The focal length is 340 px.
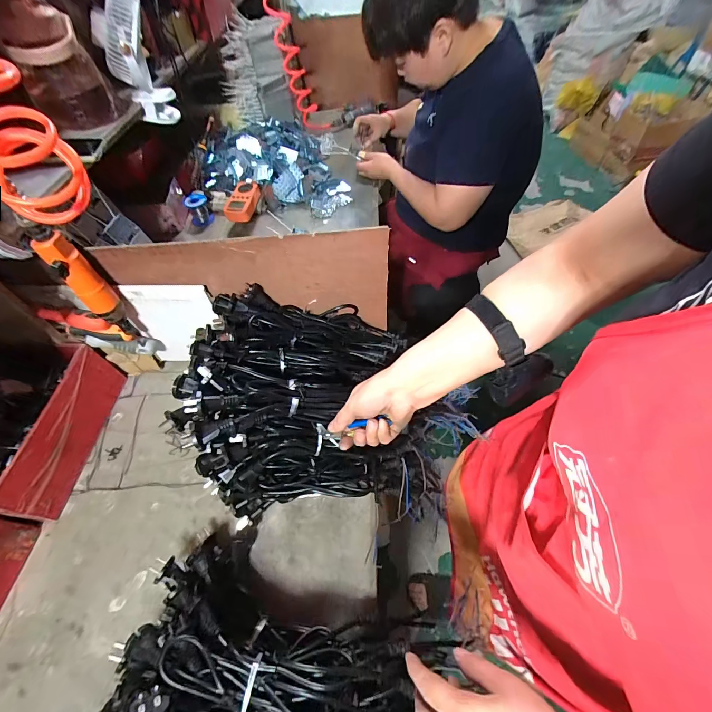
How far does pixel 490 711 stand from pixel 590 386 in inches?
10.18

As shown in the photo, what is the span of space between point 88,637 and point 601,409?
2.136 ft

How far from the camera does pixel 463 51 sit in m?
0.771

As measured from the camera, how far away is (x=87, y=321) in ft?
1.747

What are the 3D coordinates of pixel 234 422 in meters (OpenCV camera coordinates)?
(-0.139, 0.077, 0.387)

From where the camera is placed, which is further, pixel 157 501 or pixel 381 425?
pixel 157 501

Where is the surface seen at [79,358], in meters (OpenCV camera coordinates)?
(-0.476, 0.004, 0.580)

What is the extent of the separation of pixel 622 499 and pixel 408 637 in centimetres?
102.1

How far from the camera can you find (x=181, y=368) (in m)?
0.675

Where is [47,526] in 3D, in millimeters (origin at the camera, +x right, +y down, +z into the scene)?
(-477, 263, 521)

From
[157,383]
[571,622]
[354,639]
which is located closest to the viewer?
[571,622]

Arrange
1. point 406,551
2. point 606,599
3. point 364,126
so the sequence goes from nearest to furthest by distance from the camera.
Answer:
point 606,599
point 364,126
point 406,551

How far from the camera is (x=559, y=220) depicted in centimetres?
189.6

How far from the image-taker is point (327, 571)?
46.8cm

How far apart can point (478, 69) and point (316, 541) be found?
1053 mm

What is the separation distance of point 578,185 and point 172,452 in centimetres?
269.2

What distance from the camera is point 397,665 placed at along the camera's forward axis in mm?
380

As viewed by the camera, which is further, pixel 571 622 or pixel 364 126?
pixel 364 126

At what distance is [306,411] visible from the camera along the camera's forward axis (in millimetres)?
439

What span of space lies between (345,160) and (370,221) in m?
0.210

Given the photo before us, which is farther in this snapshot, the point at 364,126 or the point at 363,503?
the point at 364,126

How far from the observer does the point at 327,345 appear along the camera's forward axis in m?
0.531

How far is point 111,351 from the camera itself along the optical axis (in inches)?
23.69
